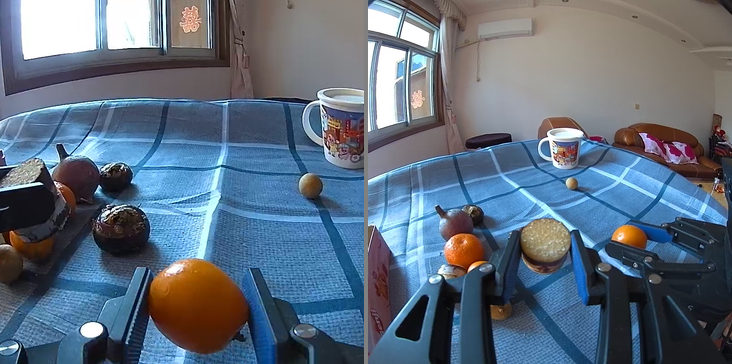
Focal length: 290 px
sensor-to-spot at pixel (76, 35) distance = 140 cm
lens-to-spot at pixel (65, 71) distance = 132 cm
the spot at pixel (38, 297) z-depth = 16 cm
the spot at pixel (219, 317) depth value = 9 cm
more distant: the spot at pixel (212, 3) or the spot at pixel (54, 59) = the spot at pixel (212, 3)
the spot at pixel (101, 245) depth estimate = 20 cm
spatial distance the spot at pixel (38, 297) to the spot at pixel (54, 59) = 145 cm
